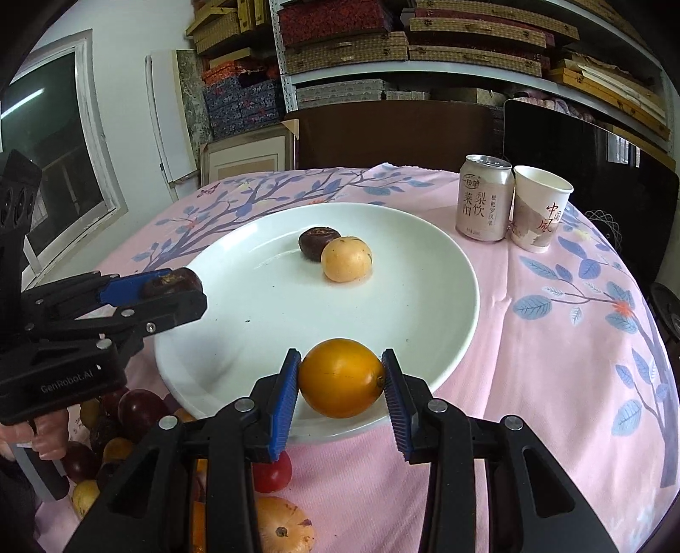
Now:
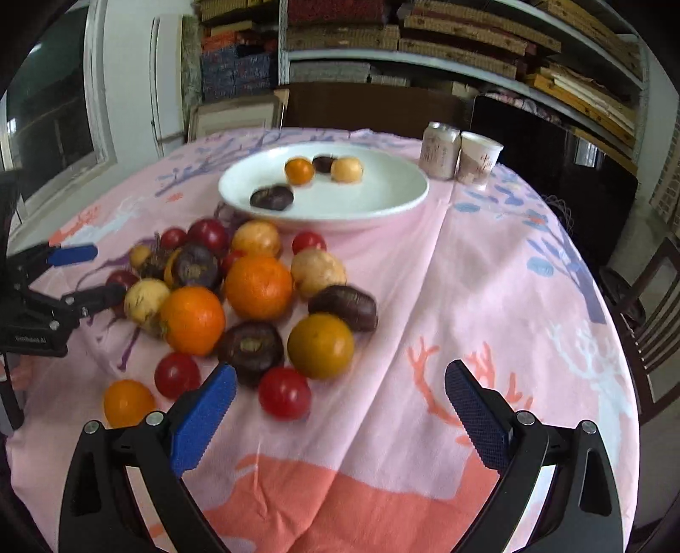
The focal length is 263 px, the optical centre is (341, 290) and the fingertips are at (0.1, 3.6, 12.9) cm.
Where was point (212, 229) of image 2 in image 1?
[144, 408]
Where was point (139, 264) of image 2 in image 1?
[91, 427]
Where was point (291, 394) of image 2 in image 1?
out of view
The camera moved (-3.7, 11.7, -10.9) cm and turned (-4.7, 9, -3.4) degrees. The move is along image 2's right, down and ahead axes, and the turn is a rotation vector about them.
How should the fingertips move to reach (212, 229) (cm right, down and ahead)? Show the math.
In image 1: (144, 408)
Lens distortion: too large to triangulate
Estimated depth ~ 20.7 cm
Right of the camera ~ -11.4 cm
Down from the camera ~ -5.3 cm
From the fingertips = (right, down, depth) - fingertips = (-11.4, -5.3, 20.7) - (0.1, 3.6, 12.9) = (-11.5, -8.9, 7.8) cm
Between the fingers? no
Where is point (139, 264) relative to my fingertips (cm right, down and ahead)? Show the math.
In image 1: (91, 427)
Lens distortion: too large to triangulate
Estimated depth ~ 19.7 cm
Right of the camera ~ -19.5 cm
Down from the camera ~ -2.5 cm
From the fingertips = (right, down, depth) - fingertips = (-19.5, -2.5, 19.7) - (0.1, 3.6, 12.9) = (-19.6, -6.1, 6.8) cm
Between the fingers? no
